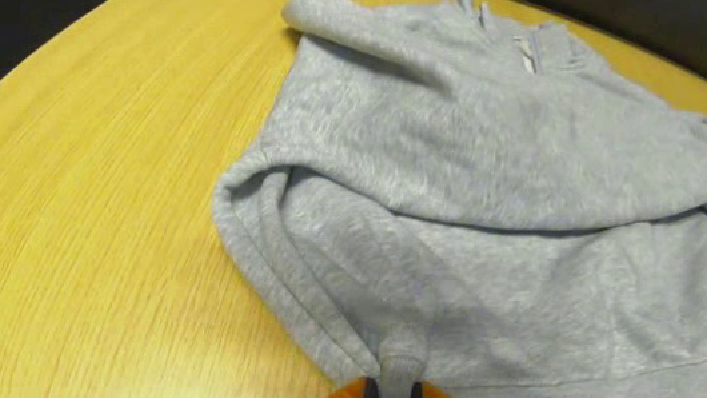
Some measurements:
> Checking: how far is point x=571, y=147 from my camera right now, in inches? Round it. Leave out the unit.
10
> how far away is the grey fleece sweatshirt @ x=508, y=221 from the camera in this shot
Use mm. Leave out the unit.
200
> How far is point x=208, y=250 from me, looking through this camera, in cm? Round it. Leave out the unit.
19
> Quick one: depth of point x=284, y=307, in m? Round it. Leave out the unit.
0.16
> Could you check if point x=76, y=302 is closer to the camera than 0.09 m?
No.
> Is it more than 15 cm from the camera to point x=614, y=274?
Yes.
